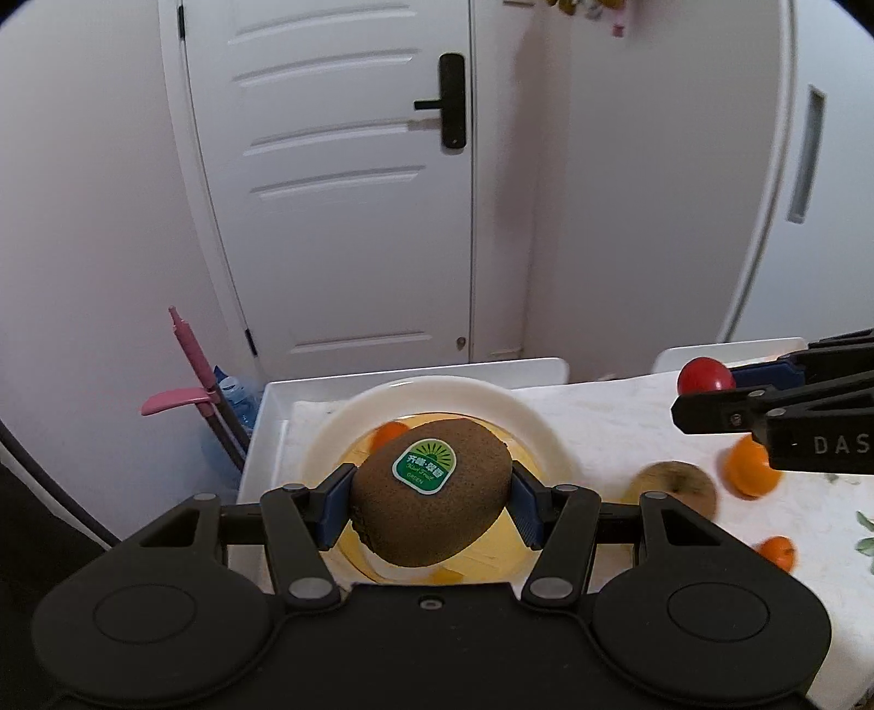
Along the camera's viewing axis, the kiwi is 12.0 centimetres out.
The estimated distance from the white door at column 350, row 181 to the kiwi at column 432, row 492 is 109.1 centimetres.
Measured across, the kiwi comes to 5.8 centimetres.
